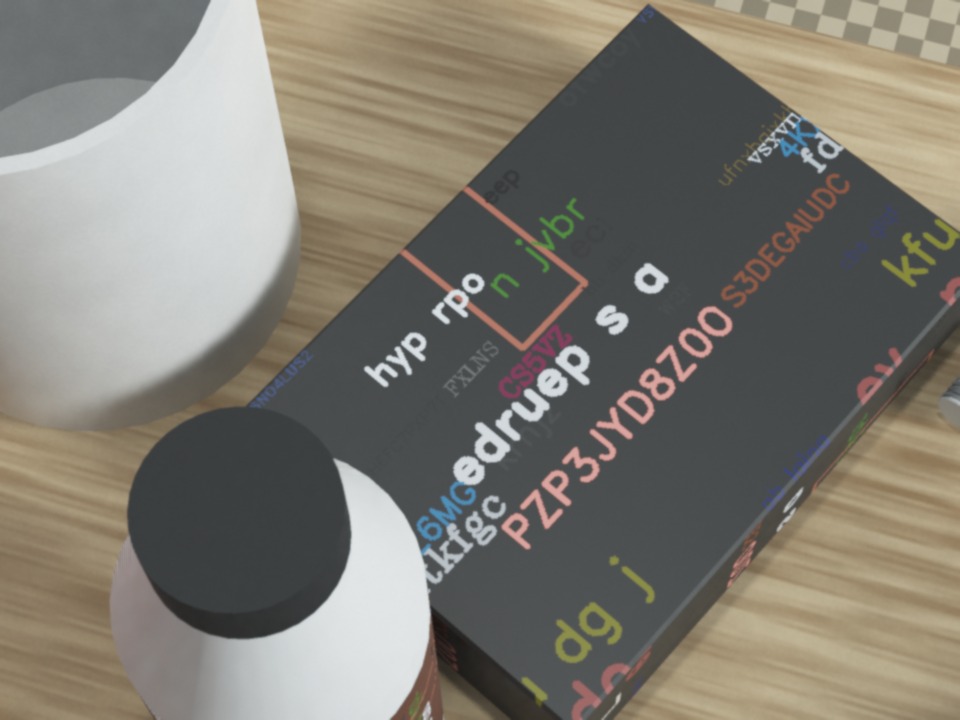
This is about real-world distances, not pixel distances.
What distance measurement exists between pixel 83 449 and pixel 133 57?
0.087 m

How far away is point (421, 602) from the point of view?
330 millimetres

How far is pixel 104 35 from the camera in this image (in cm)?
45.7

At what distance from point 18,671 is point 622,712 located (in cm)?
12.0

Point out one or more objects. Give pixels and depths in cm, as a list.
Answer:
- bottle (269, 581): 29.0 cm

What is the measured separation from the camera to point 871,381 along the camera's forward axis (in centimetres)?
41.3

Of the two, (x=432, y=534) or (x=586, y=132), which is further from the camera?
(x=586, y=132)

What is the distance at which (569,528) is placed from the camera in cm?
40.2

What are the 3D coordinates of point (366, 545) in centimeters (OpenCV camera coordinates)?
(-1.7, 2.7, 31.6)

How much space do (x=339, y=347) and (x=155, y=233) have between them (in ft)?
0.174

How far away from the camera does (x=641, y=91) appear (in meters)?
0.438

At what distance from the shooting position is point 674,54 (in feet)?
1.449

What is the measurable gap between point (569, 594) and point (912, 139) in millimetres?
140

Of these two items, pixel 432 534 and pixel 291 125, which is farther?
pixel 291 125

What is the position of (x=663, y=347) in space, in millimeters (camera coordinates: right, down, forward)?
(36, -2, 416)

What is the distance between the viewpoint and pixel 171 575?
29.1 cm

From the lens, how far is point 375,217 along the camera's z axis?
46.3 centimetres
